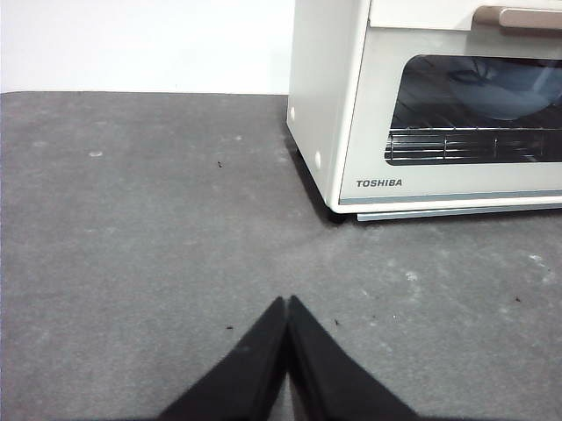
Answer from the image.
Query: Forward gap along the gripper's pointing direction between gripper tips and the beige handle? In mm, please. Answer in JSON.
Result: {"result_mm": 185}
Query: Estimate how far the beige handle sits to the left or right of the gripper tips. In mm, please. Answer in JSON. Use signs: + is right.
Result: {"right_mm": 130}
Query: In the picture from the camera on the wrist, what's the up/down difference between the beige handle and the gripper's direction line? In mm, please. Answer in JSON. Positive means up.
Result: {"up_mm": 100}
